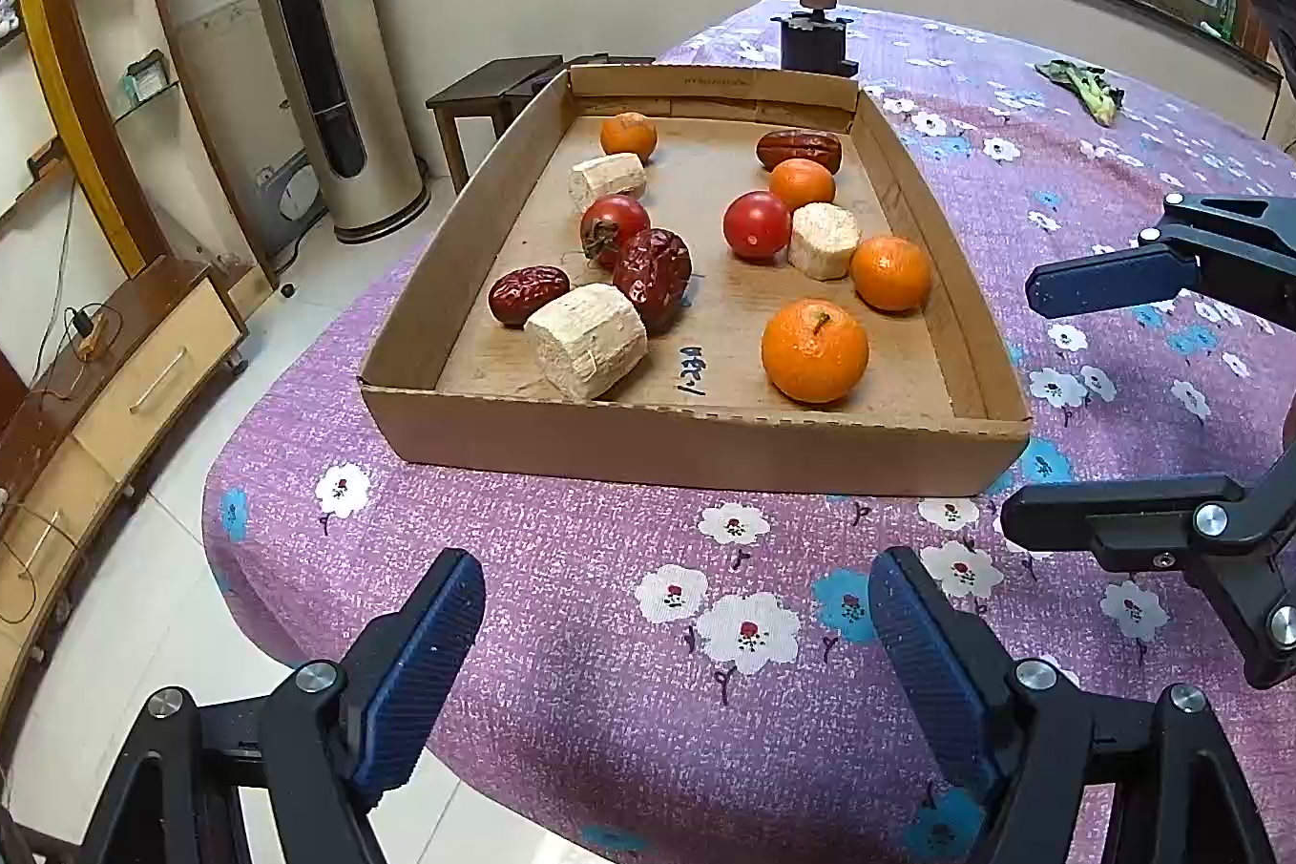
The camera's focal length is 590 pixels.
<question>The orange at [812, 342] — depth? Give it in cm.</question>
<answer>18.1</answer>
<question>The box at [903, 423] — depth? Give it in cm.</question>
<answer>14.8</answer>
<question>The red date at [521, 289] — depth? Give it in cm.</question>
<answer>21.6</answer>
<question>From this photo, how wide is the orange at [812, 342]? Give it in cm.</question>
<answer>3.4</answer>
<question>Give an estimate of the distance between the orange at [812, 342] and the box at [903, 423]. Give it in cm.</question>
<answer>4.4</answer>
